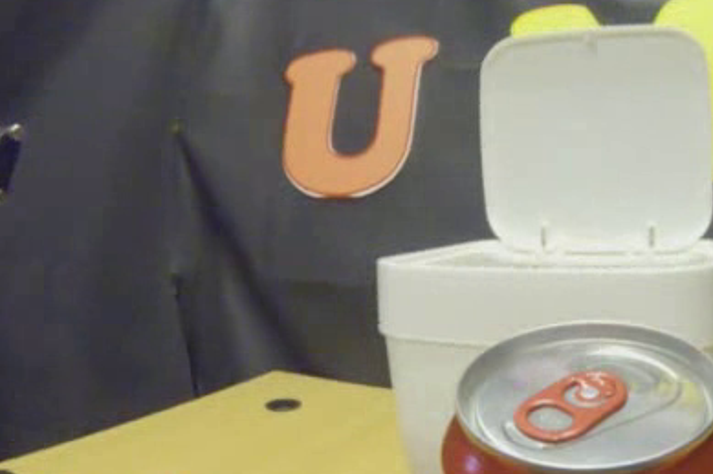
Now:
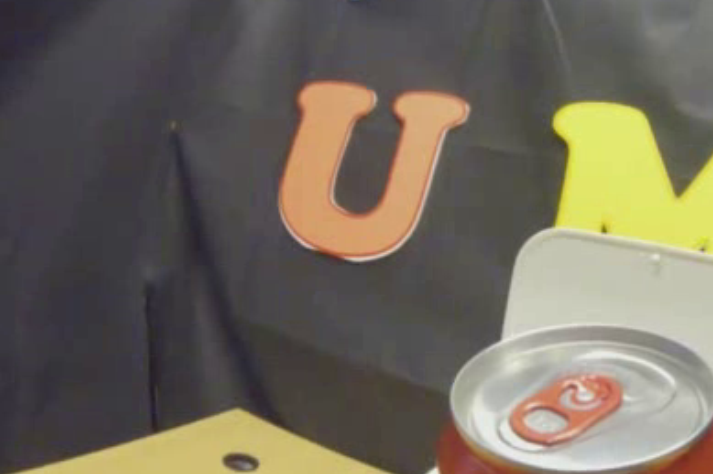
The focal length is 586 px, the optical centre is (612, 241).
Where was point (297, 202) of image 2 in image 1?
[300, 159]
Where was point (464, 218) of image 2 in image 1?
[451, 132]
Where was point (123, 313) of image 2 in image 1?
[156, 301]
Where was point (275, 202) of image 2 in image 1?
[280, 165]
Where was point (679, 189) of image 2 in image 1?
hidden
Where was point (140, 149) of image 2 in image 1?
[149, 146]
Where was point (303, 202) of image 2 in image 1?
[305, 158]
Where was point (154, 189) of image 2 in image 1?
[168, 181]
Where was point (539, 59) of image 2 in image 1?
out of view
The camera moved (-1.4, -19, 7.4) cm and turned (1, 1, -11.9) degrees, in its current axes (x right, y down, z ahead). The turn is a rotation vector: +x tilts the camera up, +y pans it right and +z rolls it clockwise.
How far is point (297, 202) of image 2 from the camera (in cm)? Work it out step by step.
Same point in image 1: (300, 159)
Lens distortion: too large to triangulate
Depth ≈ 83.4 cm
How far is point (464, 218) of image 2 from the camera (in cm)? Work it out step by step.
Same point in image 1: (451, 132)
Lens distortion: too large to triangulate
Depth ≈ 79.3 cm
